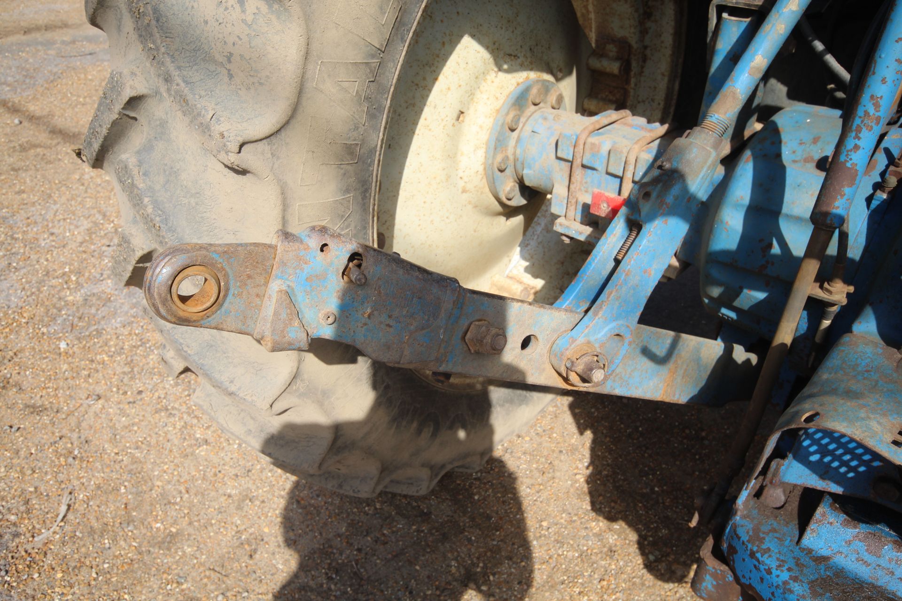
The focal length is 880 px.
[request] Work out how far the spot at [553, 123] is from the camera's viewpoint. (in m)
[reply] 1.402 m or so.
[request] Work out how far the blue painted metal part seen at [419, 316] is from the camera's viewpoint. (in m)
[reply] 1.006 m or so.
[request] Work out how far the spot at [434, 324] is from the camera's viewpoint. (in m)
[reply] 1.020 m or so.
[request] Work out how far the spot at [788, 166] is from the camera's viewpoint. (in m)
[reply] 1.200 m or so.
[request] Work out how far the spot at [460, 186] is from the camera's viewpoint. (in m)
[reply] 1.403 m or so.
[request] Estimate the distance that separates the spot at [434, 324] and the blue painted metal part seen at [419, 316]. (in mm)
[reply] About 24 mm apart.
